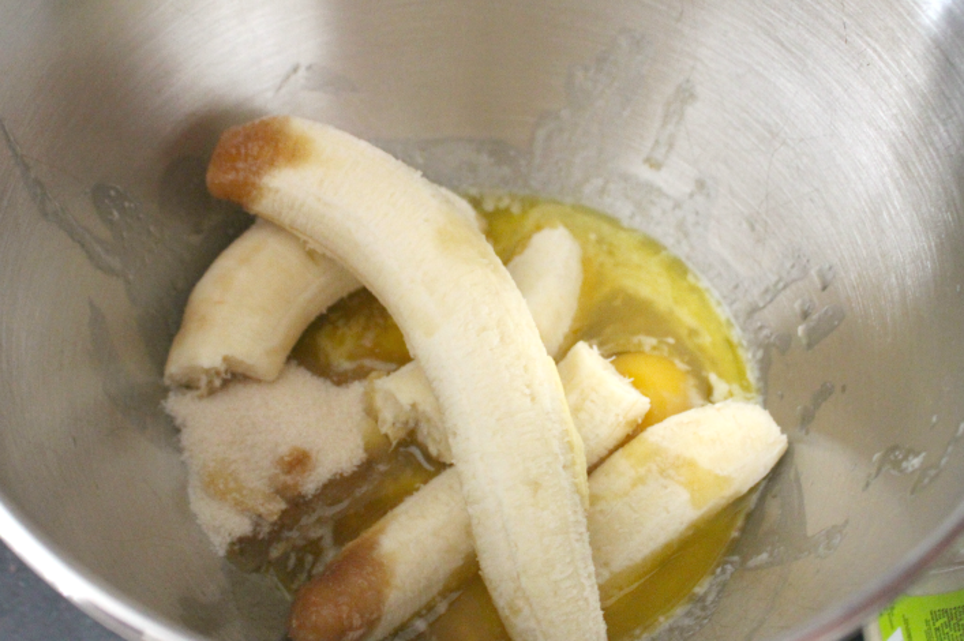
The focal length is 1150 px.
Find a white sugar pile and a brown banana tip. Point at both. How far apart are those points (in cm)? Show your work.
White sugar pile: pixel (266, 446), depth ≈ 31.7 cm
Brown banana tip: pixel (252, 157), depth ≈ 31.8 cm
Difference across the image ≈ 8.0 cm
Depth difference = 31.8 - 31.7 = 0.1 cm
Total distance = sqrt(difference across the image^2 + depth difference^2) = sqrt(8.0^2 + 0.1^2) = 8.0 cm
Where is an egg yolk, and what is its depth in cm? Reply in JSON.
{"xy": [657, 383], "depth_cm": 34.5}
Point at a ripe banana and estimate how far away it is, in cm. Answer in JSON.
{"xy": [259, 307], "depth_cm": 33.0}
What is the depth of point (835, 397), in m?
0.33
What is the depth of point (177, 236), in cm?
34.5
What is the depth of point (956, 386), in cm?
28.8
